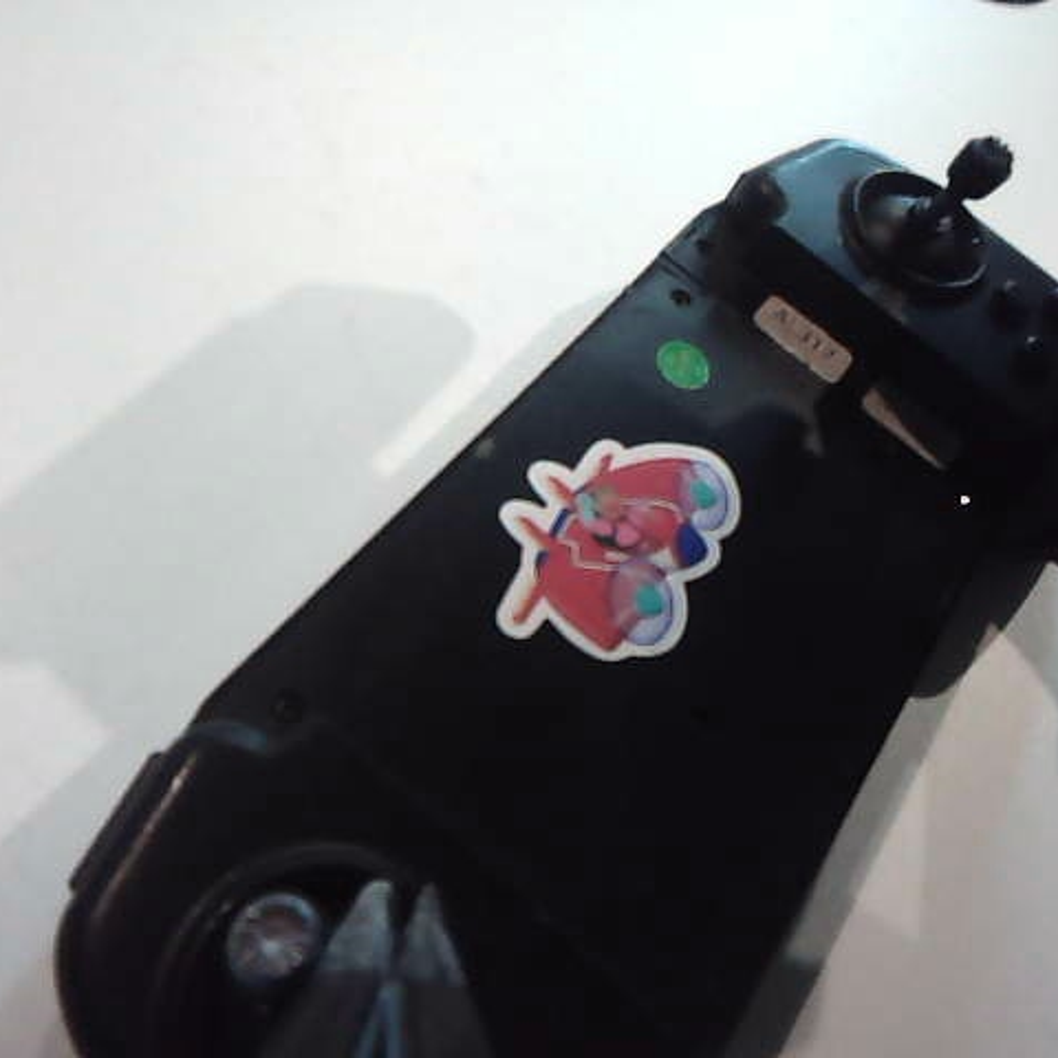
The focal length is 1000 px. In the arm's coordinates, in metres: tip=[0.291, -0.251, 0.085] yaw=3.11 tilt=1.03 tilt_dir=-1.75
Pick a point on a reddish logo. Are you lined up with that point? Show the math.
Reddish logo: pixel (633, 523)
Going straight down, the gripper lands at: (328, 984)
Gap right in the picture ≈ 0.039 m
Gap up in the picture ≈ 0.067 m
Picture right, in the arm's axes = (cos(yaw), sin(yaw)) = (cos(3.11), sin(3.11)) = (-1.000, 0.032)
Picture up, in the arm's axes = (-sin(yaw), cos(yaw)) = (-0.032, -1.000)
Move = gap right × picture right + gap up × picture up = 0.039 × (-1.000, 0.032) + 0.067 × (-0.032, -1.000) = (-0.041, -0.066) m
Target = tip + move = (0.291, -0.251) + (-0.041, -0.066) = (0.250, -0.317) m
Distance to move = √((-0.041)² + (-0.066)²) = 0.078 m
Lined up (within 0.02 m)? 0.078 ≥ 0.02, so no
